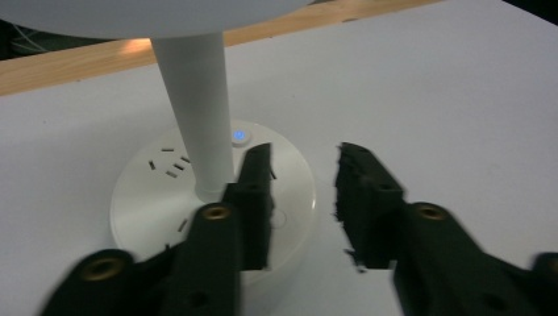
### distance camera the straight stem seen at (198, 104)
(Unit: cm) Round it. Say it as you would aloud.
Eleven centimetres.

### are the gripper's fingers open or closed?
they're open, with a gap between them.

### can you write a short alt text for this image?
a black gripper reaches toward a white object with a round slotted base and an upright post on a pale surface.

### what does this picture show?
it shows a white object with a round base and a post on a pale tabletop, with dark gripper fingers in the foreground and a strip of wood along the back.

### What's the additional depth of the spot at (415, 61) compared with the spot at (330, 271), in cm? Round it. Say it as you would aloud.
Fifteen centimetres.

